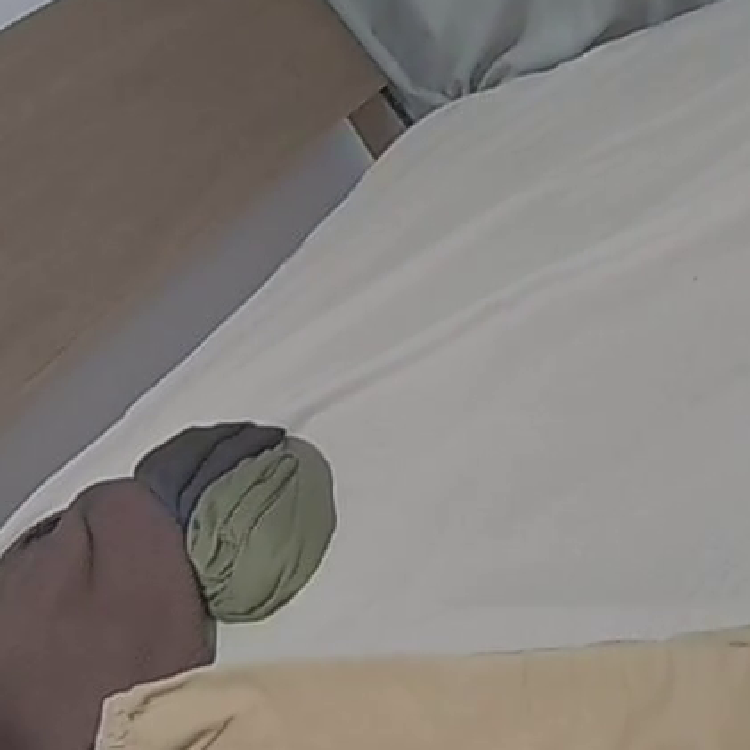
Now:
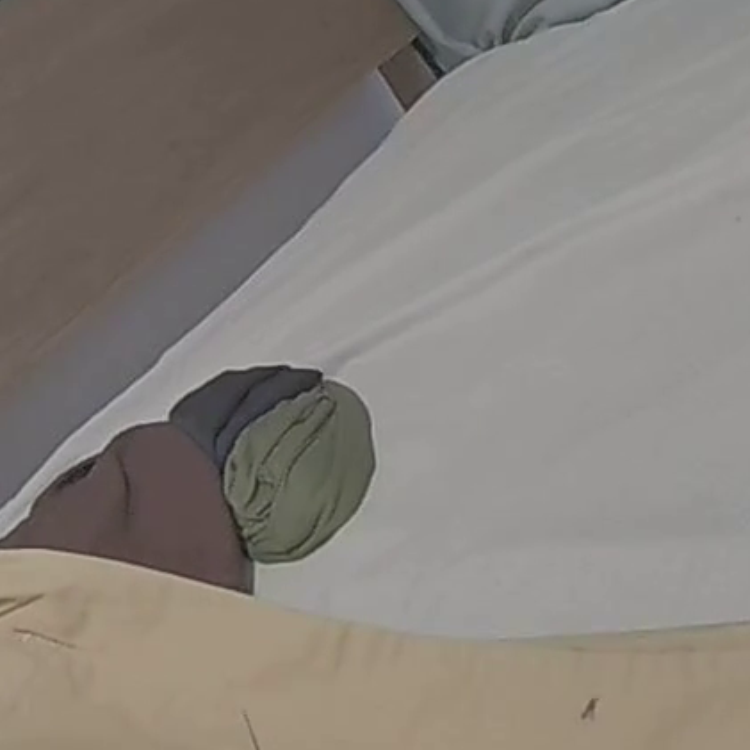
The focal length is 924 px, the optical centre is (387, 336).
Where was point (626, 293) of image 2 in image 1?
[585, 350]
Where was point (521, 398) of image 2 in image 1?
[481, 456]
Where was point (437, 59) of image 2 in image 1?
[405, 109]
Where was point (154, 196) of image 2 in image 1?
[123, 247]
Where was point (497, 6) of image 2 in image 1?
[465, 56]
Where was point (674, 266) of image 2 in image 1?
[633, 323]
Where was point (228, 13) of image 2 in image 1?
[198, 63]
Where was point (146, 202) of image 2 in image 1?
[115, 252]
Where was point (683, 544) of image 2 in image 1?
[636, 607]
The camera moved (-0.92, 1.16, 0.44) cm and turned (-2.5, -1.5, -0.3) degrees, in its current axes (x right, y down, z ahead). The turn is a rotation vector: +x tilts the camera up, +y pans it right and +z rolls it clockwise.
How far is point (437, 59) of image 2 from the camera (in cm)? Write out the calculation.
Same point in image 1: (405, 109)
Lens distortion: small
With the camera's turn undone = (405, 109) rotated by (2.5, 1.5, 0.3) degrees = (431, 66)
Disparity in y = 66 - 59 = 7 px, too small to triangulate
Depth by eye ≈ 152.3 cm
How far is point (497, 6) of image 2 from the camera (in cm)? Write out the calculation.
Same point in image 1: (465, 56)
Lens distortion: too large to triangulate
Depth by eye ≈ 140.5 cm
